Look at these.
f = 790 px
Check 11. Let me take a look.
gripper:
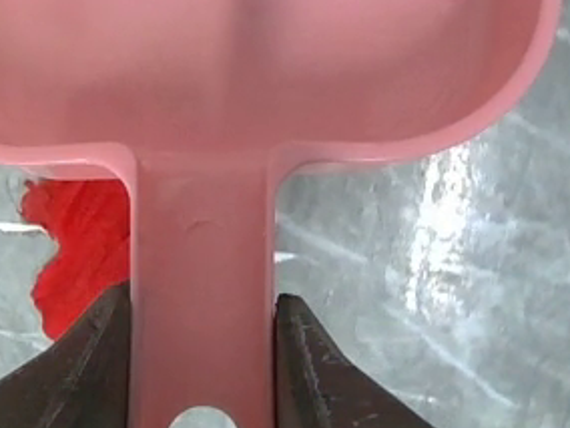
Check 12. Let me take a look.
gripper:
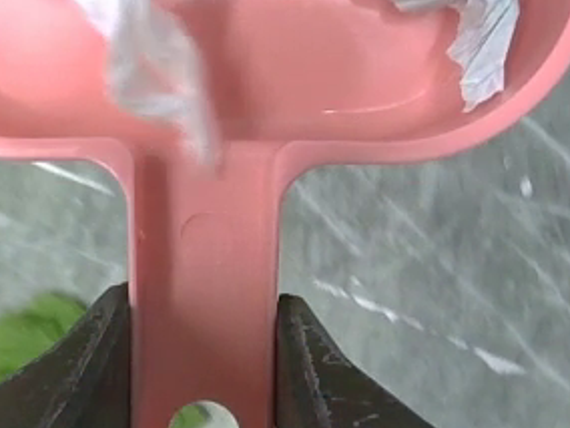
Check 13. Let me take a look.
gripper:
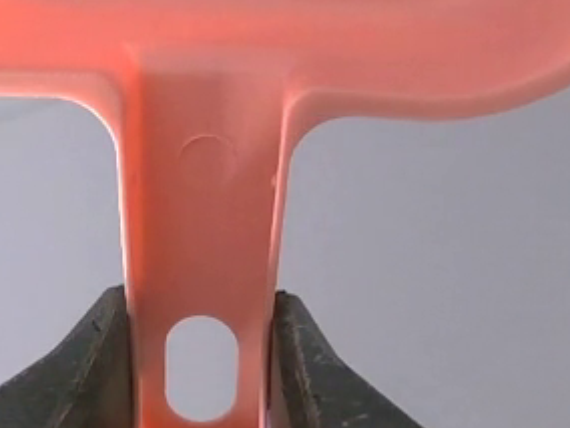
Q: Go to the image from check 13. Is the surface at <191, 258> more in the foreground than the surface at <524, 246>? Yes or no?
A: yes
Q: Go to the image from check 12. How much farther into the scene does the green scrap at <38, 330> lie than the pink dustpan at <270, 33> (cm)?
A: around 23.4 centimeters
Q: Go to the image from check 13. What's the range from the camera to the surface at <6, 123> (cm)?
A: around 39.0 centimeters
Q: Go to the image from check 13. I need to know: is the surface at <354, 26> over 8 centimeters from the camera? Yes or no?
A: yes
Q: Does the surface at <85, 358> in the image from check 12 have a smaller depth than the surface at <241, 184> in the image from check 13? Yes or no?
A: yes
